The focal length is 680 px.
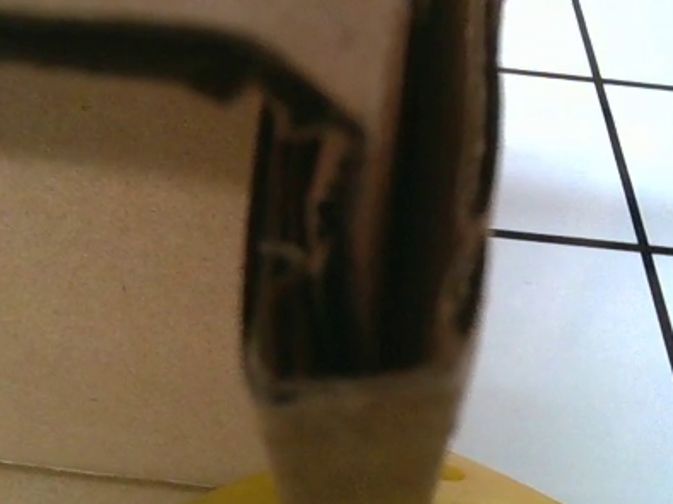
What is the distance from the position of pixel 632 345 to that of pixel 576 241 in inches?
1.72

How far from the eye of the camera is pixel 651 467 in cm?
18.6

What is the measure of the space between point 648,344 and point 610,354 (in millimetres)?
14

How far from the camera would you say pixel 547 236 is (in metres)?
0.239

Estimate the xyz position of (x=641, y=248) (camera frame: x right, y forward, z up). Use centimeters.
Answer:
(10.9, 23.8, 0.1)

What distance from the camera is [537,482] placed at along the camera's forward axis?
0.182m

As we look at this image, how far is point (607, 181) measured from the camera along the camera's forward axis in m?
0.259

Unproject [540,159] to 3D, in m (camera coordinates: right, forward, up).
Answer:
(0.081, 0.265, 0.037)

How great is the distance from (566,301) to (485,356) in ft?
0.120

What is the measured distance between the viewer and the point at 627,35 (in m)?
0.327

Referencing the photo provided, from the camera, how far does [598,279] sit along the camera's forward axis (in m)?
0.228

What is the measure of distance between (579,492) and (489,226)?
0.092 m

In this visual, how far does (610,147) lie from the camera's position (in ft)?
0.892

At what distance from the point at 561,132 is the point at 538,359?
11.2 centimetres

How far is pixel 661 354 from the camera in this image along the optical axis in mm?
210

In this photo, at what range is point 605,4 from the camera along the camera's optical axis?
345 mm

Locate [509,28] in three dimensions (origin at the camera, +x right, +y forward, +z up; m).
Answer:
(0.085, 0.325, 0.109)
